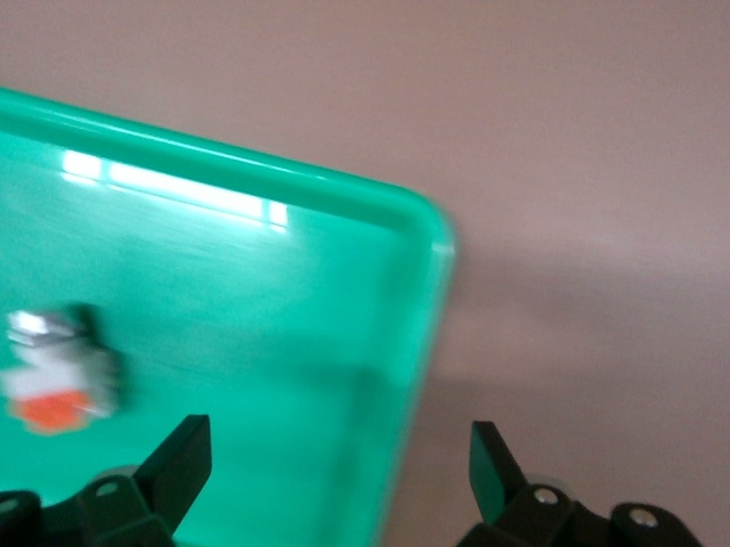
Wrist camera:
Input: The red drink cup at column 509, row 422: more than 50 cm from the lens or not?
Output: Red drink cup not visible
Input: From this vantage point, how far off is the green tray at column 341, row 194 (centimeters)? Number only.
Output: 22.0
